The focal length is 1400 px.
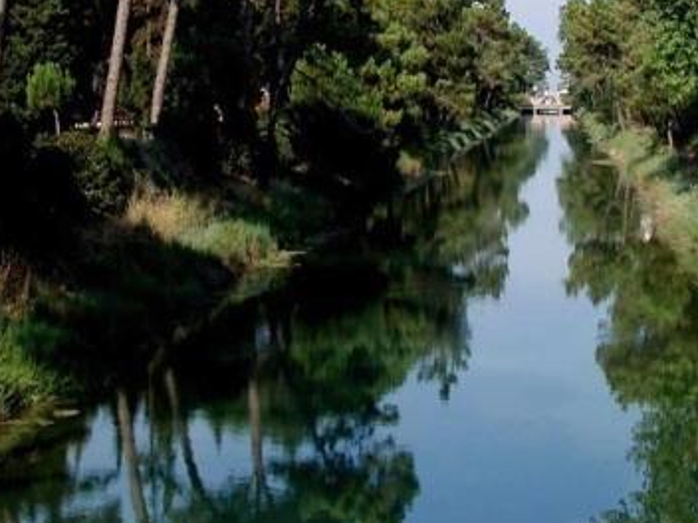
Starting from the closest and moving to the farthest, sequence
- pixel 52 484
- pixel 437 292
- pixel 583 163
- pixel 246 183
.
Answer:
pixel 52 484 → pixel 437 292 → pixel 246 183 → pixel 583 163

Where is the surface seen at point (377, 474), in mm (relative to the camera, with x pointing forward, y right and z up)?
(13582, 282, -2059)

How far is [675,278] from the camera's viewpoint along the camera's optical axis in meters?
24.8

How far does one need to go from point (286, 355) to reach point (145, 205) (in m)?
5.66

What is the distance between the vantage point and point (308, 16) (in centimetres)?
4117

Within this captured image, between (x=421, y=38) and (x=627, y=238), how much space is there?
23503mm

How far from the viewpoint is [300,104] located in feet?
124

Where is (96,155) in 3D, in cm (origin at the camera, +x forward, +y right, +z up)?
(2249, -403, 170)

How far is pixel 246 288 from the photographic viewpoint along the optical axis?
23523mm

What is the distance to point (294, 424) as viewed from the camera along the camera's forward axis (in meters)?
15.3

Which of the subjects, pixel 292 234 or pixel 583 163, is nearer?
pixel 292 234

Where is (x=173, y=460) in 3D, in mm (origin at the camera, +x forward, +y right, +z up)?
(13911, -1720, -1957)

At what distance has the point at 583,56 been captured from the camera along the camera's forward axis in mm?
78708

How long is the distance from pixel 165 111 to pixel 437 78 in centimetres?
2965

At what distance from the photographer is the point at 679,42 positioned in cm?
3244

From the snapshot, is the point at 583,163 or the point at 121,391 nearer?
the point at 121,391

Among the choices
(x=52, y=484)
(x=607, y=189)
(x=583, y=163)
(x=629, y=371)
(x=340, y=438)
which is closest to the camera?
(x=52, y=484)

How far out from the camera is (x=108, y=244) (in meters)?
20.5

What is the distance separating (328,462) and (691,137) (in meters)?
34.2

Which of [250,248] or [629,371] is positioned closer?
[629,371]

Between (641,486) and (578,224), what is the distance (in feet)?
80.4

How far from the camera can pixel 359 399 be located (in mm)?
16691

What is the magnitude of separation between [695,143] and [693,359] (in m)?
25.7
